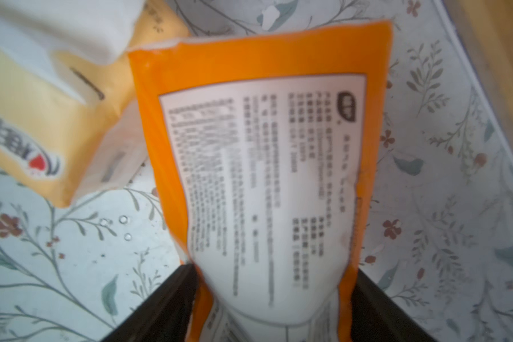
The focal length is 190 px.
Question: Vertical misalignment, gripper frame, to the bright orange tissue pack: how much and which way? Reply in plain English.
Answer: The gripper's vertical error to the bright orange tissue pack, expressed in its own frame, is 76 mm up.

